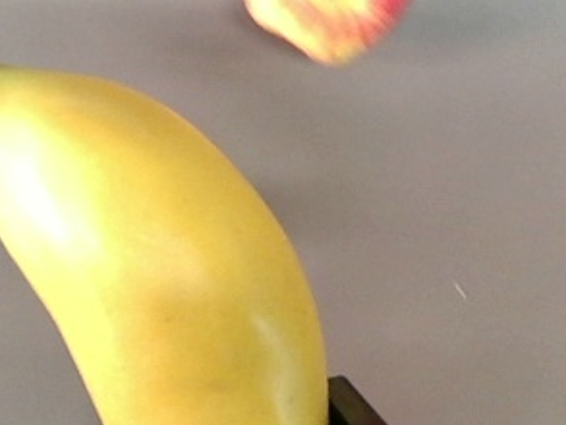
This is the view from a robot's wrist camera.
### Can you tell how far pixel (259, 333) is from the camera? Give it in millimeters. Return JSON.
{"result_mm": 116}

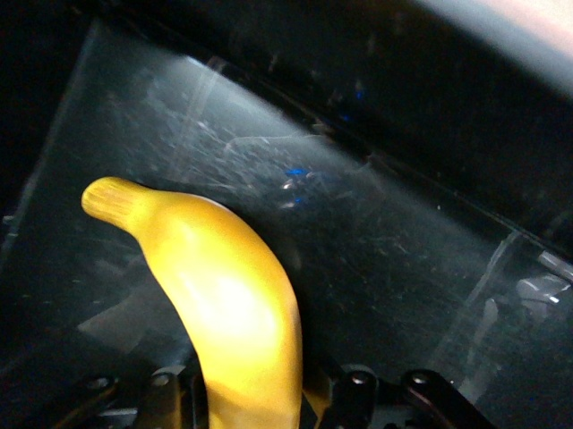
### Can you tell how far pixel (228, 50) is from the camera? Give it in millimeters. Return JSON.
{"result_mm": 135}

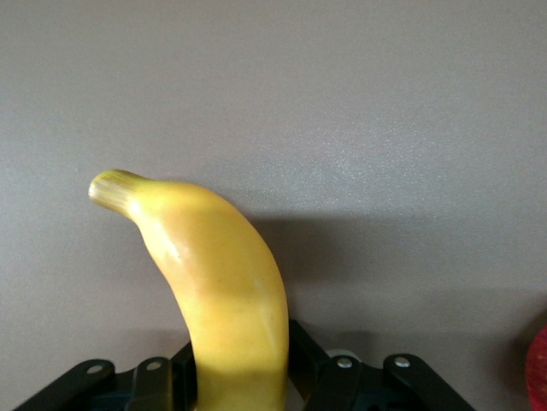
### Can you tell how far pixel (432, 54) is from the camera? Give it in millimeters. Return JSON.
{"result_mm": 141}

